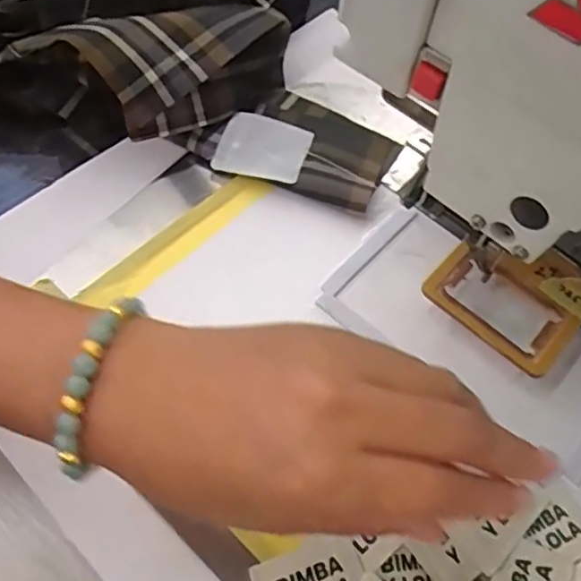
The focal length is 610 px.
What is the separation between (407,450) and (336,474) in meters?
0.025

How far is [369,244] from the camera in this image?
1.250 ft

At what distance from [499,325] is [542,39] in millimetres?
196

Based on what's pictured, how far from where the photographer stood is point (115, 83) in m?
0.354

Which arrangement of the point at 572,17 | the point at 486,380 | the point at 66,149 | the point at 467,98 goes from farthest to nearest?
the point at 66,149 → the point at 486,380 → the point at 467,98 → the point at 572,17

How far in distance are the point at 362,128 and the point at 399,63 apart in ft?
0.559

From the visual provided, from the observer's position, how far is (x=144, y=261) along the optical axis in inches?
14.21

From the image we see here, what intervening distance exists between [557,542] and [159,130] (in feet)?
1.037

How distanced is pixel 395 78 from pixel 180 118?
0.528 feet

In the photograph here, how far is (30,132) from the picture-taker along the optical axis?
430 millimetres

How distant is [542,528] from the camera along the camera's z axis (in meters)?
0.295

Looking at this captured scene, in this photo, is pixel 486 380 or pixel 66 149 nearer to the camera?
pixel 486 380

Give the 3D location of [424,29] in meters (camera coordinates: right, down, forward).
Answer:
(0.056, -0.108, 0.249)

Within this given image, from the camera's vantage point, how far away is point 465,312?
0.340 meters

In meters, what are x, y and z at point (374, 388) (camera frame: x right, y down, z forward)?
(0.026, 0.031, 0.190)

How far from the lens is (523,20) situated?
0.675 ft

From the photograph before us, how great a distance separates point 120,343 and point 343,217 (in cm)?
20.7

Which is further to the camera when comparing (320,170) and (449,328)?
(320,170)

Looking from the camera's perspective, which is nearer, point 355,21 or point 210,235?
point 355,21

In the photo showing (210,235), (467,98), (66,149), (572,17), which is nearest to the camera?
(572,17)

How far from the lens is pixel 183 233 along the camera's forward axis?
0.372 meters

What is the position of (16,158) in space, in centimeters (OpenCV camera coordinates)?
(-19.9, -9.6, 44.3)

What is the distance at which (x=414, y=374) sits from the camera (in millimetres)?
203
